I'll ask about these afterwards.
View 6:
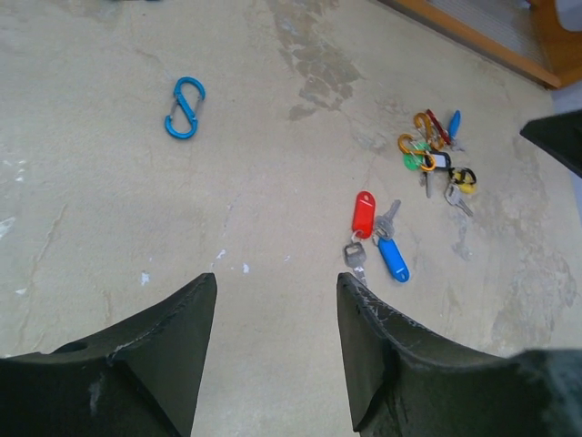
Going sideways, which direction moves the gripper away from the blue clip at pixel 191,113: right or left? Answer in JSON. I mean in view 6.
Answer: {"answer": "right"}
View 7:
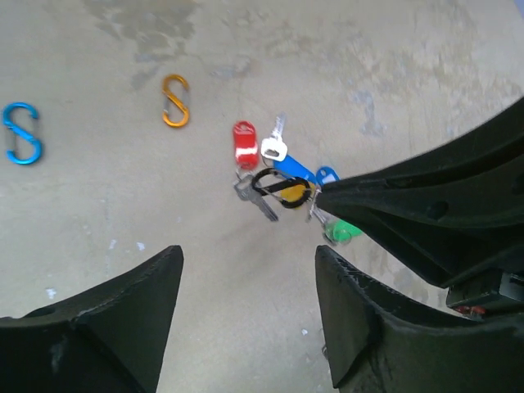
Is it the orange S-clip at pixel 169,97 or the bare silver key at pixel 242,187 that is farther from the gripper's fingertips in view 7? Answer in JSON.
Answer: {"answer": "orange S-clip"}
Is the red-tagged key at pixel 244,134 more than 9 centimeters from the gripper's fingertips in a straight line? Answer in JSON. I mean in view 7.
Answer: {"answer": true}
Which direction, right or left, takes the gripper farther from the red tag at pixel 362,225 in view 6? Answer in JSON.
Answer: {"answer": "left"}
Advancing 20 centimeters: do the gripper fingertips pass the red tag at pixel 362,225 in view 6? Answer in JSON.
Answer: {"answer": true}
